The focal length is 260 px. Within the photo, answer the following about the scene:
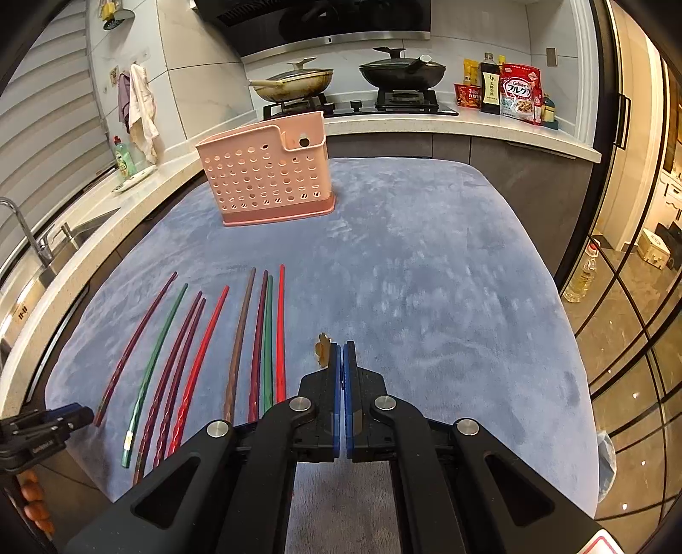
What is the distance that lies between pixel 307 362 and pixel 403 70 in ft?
2.93

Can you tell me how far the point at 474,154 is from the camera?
2.139 feet

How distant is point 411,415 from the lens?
7.2 cm

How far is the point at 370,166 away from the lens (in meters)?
0.50

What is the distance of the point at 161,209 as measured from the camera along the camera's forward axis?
0.53m

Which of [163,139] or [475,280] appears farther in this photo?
[163,139]

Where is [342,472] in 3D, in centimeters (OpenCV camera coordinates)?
(0.0, 12.7, 14.8)

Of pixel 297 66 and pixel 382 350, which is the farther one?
pixel 297 66

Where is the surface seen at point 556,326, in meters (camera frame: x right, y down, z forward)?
(0.214, 0.040, 0.198)

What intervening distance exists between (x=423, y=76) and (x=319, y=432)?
0.98 meters

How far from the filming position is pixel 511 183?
68.4cm

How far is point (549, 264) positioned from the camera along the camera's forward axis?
0.87m

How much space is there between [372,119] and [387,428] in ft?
2.49

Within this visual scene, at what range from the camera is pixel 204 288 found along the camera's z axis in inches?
11.59

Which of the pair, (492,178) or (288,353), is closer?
(288,353)

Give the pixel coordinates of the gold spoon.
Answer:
(323, 347)

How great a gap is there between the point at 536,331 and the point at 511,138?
680mm

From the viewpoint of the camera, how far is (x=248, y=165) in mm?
319
